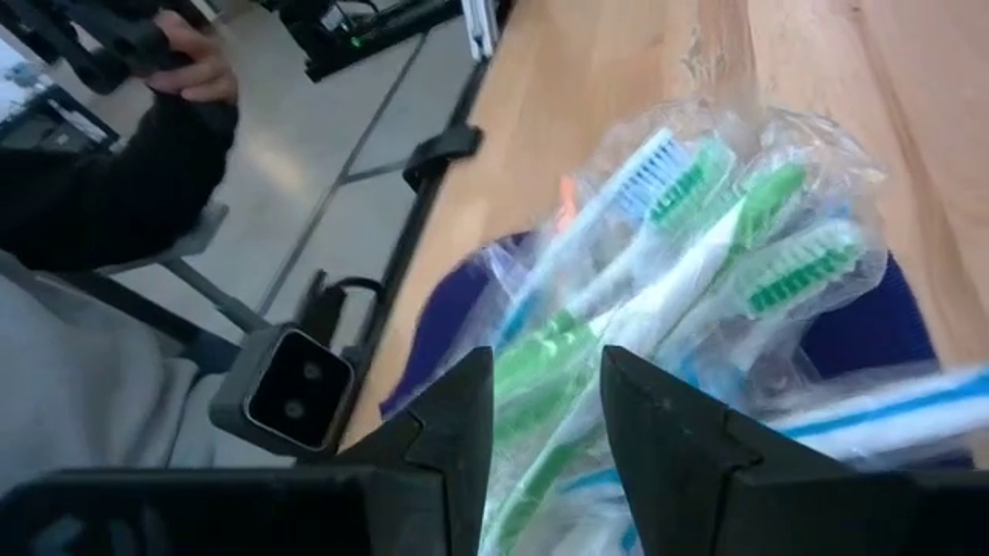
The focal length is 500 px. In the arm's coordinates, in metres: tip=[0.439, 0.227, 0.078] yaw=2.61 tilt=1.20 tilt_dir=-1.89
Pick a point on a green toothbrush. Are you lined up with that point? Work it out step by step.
Green toothbrush: at (532, 379)
Going straight down, the gripper lands at: (597, 426)
Gap right in the image ~ -0.013 m
Gap up in the image ~ 0.012 m
Image right, in the arm's axes = (cos(yaw), sin(yaw)) = (cos(2.61), sin(2.61)) = (-0.862, 0.507)
Image up, in the arm's axes = (-sin(yaw), cos(yaw)) = (-0.507, -0.862)
Move = gap right * image right + gap up * image up = -0.013 * (-0.862, 0.507) + 0.012 * (-0.507, -0.862) = (0.005, -0.017) m
Target = tip + move = (0.439, 0.227) + (0.005, -0.017) = (0.444, 0.210) m
Length of the move = sqrt(0.005**2 + (-0.017)**2) = 0.018 m
Lined up (within 0.02 m)? 0.018 < 0.02, so yes
